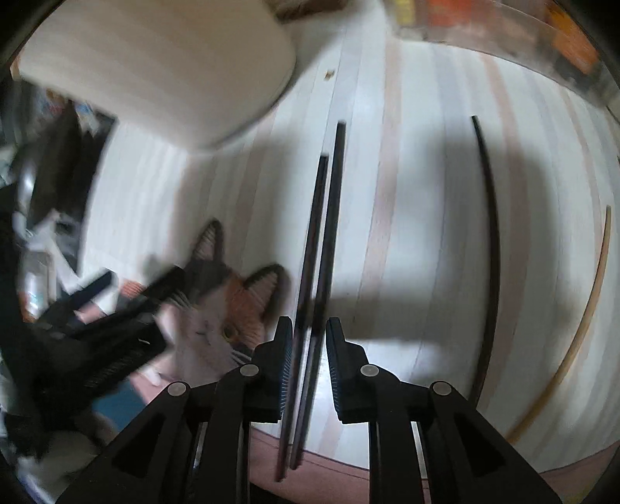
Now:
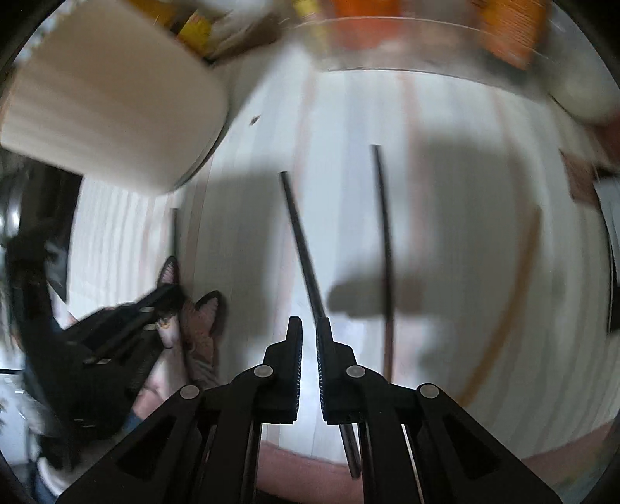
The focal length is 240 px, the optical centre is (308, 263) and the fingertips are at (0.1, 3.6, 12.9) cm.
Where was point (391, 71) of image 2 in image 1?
[474, 52]
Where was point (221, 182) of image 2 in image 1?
[287, 137]
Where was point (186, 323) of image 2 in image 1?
[228, 304]
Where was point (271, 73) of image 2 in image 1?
[344, 33]
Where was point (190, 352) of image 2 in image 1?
[229, 340]
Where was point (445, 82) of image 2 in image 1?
[523, 72]
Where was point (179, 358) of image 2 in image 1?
[213, 346]
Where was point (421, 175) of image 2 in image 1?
[518, 159]
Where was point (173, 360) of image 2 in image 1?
[204, 348]
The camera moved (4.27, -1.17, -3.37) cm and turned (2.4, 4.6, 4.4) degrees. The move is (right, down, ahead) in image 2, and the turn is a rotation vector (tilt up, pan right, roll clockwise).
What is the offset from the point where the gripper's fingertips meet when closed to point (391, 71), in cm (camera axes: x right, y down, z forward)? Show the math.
Match in image 1: (474, 52)
Lens distortion: too large to triangulate
Depth by eye ≈ 15.2 cm
Right of the camera ≈ 7.3 cm
Down from the camera ≈ -16.8 cm
From the fingertips = (right, down, depth) - fingertips = (7.3, -16.8, 15.2) - (0.1, 3.6, 12.9) = (7.2, -20.4, 2.3) cm
If I closed now, would that point be between the fingertips? no
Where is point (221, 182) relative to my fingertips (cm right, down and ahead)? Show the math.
Match in image 1: (287, 137)
Lens distortion: too large to triangulate
Depth by eye ≈ 19.5 cm
Right of the camera ≈ -7.8 cm
Down from the camera ≈ -7.2 cm
From the fingertips = (right, down, depth) - fingertips = (-7.8, -7.2, 19.5) - (0.1, 3.6, 12.9) = (-7.9, -10.8, 6.6) cm
If I closed now, would that point be between the fingertips? no
